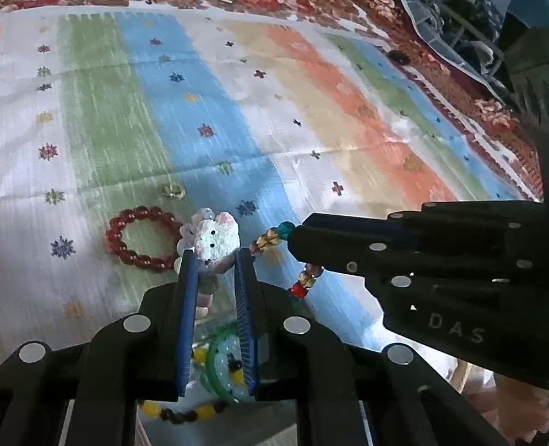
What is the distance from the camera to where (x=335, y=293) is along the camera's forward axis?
0.335 m

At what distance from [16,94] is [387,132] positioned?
59.1 cm

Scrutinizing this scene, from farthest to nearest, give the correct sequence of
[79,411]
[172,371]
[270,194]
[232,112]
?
[232,112] → [270,194] → [172,371] → [79,411]

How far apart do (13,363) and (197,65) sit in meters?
0.506

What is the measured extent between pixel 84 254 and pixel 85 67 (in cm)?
29.2

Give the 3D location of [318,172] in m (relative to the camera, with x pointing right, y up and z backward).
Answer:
(0.058, 0.065, -0.437)

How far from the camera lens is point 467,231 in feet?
0.469

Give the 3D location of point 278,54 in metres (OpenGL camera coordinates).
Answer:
(0.017, 0.322, -0.595)

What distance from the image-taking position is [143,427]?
0.200 metres

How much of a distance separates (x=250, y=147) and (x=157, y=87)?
15.6cm

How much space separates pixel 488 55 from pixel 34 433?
4.991ft

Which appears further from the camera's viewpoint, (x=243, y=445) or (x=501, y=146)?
(x=501, y=146)

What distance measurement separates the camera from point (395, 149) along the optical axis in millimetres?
550

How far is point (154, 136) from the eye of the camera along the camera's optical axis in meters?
0.362

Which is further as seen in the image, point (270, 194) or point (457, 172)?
point (457, 172)

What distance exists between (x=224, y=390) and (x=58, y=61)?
463mm

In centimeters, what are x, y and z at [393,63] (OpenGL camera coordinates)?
(36.0, 43.7, -85.3)

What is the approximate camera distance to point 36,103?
1.035 ft

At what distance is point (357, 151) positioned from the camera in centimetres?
50.2

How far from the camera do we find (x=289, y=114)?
0.482 metres

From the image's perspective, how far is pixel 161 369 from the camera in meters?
0.070

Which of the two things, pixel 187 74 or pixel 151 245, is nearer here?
pixel 151 245

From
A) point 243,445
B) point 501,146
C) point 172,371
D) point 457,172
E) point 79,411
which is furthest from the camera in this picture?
point 501,146
